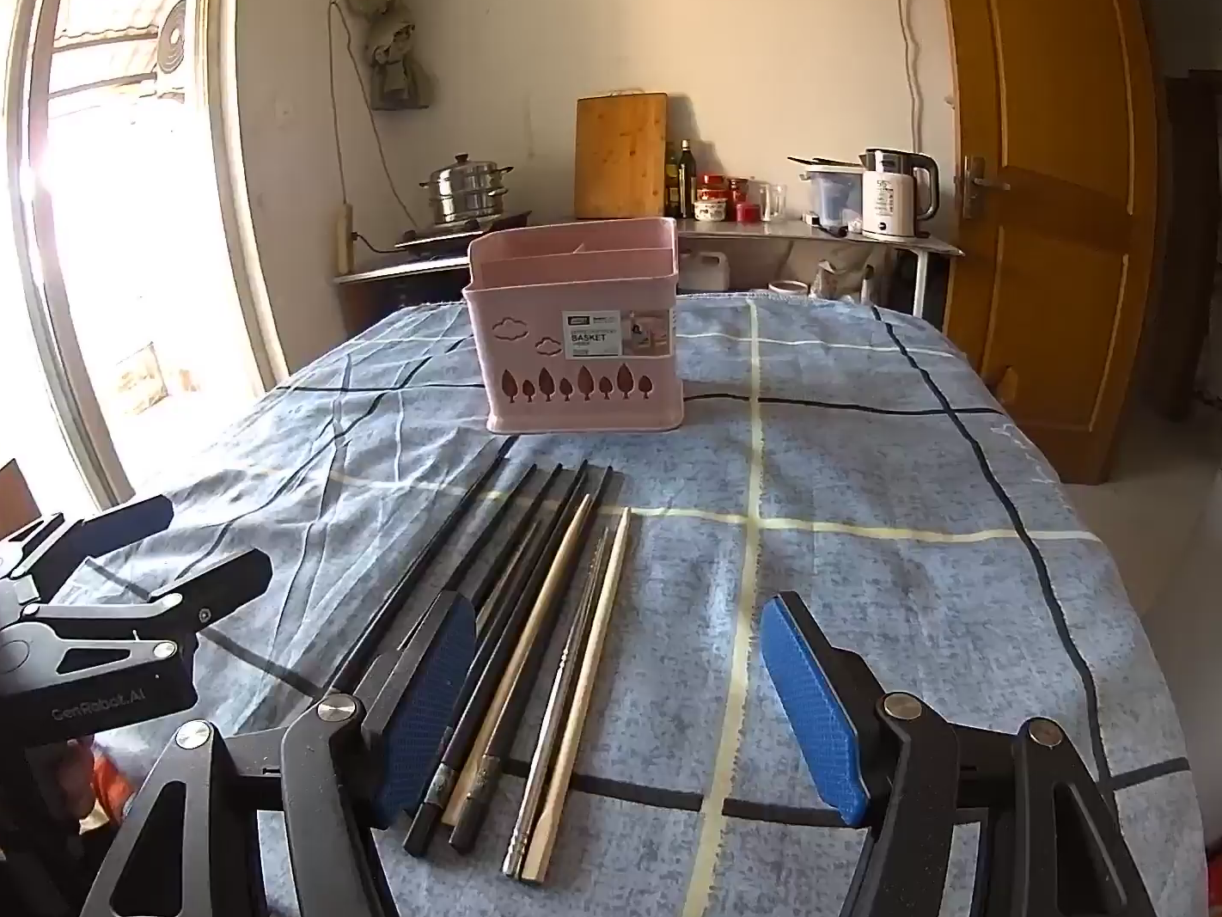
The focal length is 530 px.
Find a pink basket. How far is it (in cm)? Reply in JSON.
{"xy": [572, 308], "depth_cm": 33.7}
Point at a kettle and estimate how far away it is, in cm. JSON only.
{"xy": [892, 206], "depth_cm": 105.0}
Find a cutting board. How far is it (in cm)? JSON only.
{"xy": [620, 133], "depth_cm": 146.9}
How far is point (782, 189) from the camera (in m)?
1.434
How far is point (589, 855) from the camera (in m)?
0.137
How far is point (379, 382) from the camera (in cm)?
50.4
